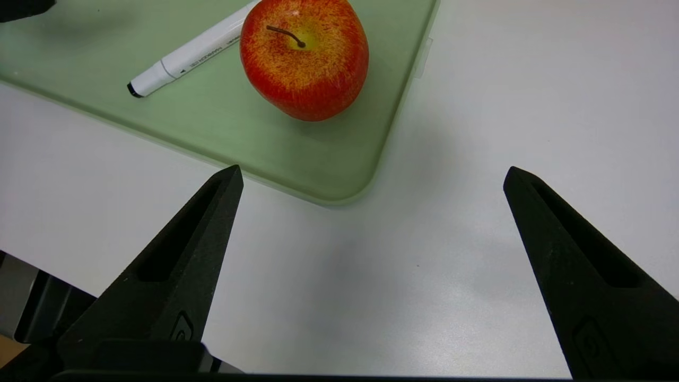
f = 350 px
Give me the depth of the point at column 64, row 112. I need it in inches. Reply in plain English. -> Looking through the camera, the point at column 64, row 112 is about 11.9 inches away.
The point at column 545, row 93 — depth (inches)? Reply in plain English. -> From where the picture was taken, the point at column 545, row 93 is about 9.2 inches away.
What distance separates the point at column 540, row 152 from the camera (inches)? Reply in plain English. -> Relative to the camera, the point at column 540, row 152 sits at a depth of 9.2 inches.
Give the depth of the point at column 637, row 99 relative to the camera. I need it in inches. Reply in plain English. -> In camera coordinates, the point at column 637, row 99 has a depth of 8.8 inches.
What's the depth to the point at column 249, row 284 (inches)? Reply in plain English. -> From the lens, the point at column 249, row 284 is about 10.4 inches away.
